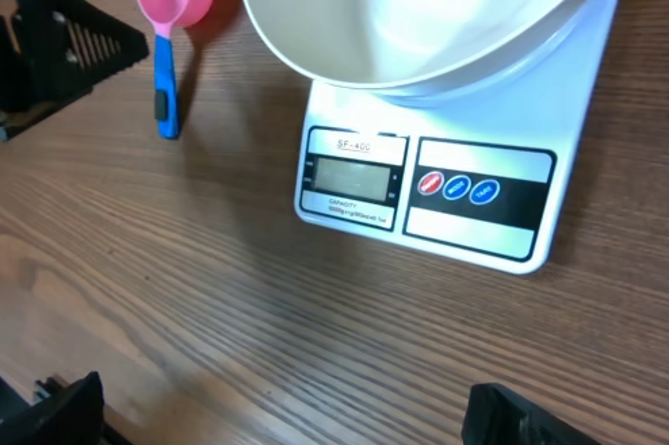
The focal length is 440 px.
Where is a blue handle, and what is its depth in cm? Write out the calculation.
Pixel: (164, 60)
Endpoints: (161, 36), (169, 138)
Size in the image = sqrt((169 - 161)**2 + (138 - 36)**2) = 102 px
True size ~ 8.1 cm
Distance = focal length * true size / size in the image = 440 * 8.1 / 102 = 34.9 cm
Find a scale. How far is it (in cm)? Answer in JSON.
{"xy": [438, 180], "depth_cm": 23.7}
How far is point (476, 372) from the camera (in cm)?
24.6
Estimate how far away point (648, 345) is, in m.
0.203
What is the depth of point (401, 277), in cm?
27.1
